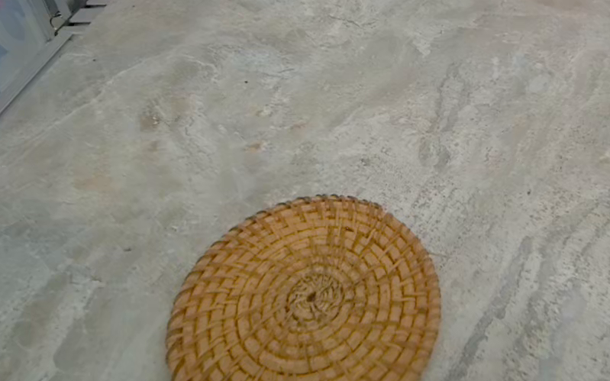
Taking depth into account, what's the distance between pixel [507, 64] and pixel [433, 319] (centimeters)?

18.0

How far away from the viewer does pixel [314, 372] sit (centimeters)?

20.3

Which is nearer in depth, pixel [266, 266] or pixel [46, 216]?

pixel [266, 266]

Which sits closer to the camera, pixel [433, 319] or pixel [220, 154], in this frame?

pixel [433, 319]

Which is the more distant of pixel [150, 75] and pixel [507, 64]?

pixel [150, 75]

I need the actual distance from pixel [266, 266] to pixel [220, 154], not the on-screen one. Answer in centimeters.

8.1

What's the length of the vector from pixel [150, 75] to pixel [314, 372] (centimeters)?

23.0

